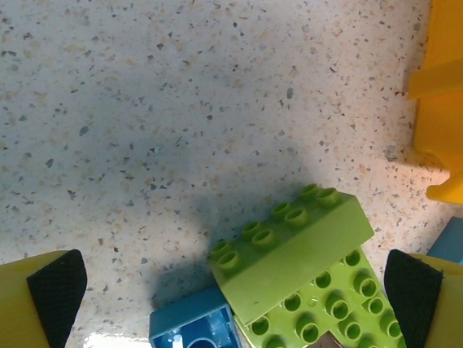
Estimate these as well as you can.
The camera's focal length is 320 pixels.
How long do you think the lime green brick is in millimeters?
63 mm
